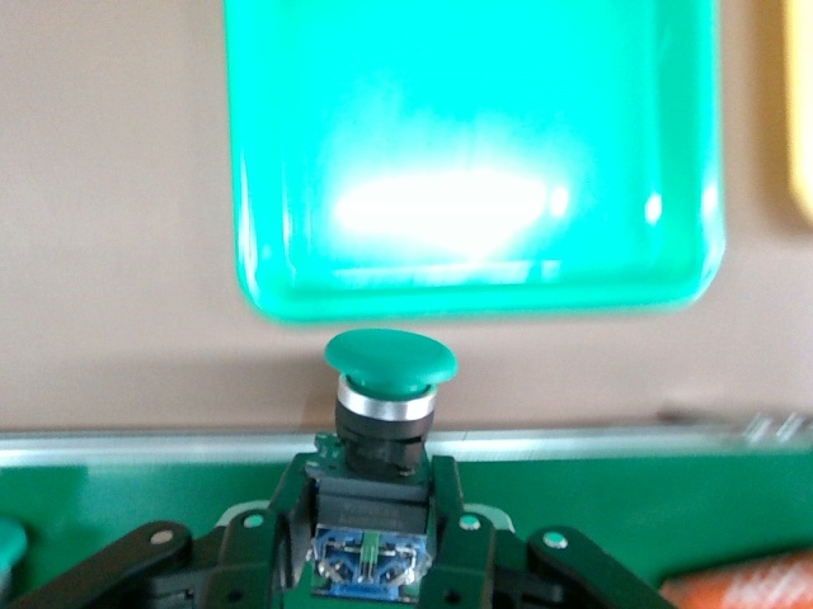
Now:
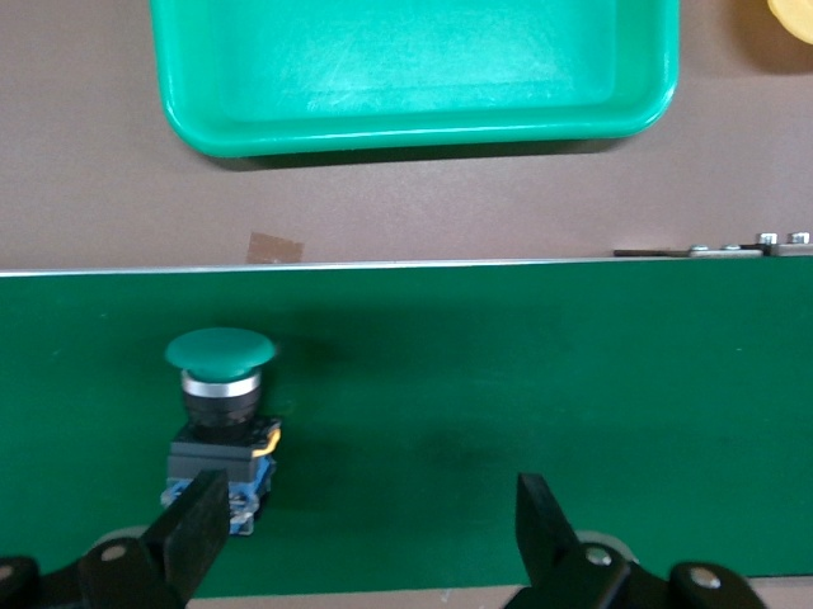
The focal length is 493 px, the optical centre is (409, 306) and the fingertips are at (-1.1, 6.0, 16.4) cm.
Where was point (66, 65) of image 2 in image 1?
[147, 231]
